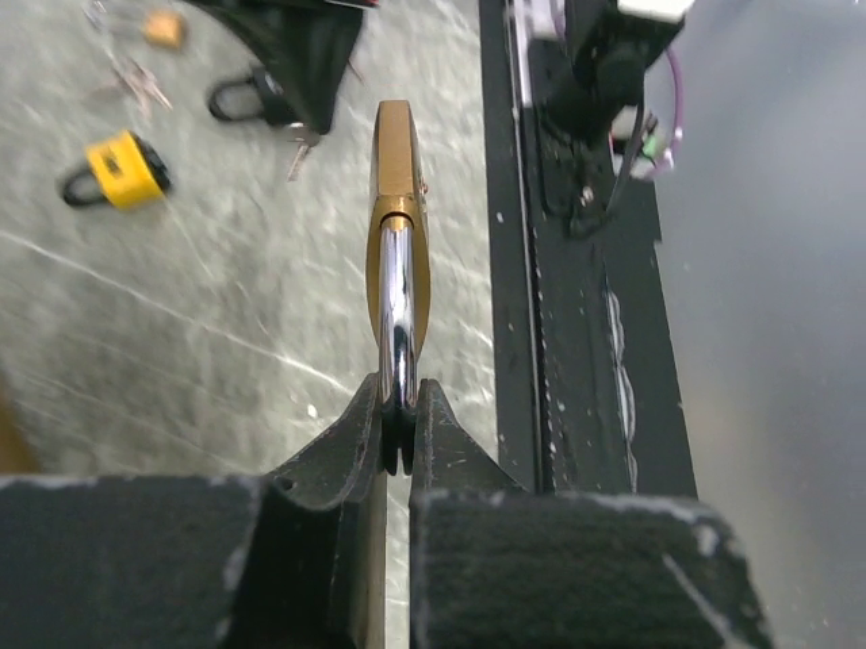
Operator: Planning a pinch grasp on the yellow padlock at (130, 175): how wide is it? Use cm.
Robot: 4.7 cm
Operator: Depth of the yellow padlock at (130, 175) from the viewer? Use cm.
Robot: 36.4 cm
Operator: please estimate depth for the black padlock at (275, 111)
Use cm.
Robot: 41.4 cm
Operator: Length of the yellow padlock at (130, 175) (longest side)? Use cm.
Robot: 7.2 cm
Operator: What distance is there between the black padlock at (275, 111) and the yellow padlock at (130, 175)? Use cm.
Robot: 11.8 cm
